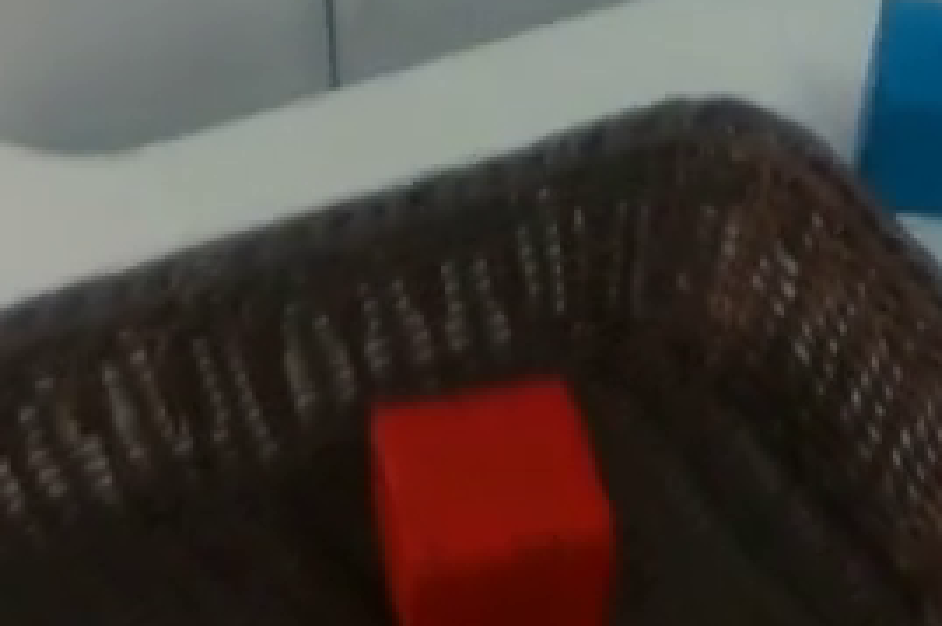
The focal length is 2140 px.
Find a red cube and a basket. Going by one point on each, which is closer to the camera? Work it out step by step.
Red cube: at (495, 512), depth ≈ 49.3 cm
Basket: at (57, 540), depth ≈ 54.8 cm
Compare the depths: 49.3 < 54.8
Answer: red cube
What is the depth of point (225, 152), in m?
0.67
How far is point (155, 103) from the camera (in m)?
0.70
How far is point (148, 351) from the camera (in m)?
0.54
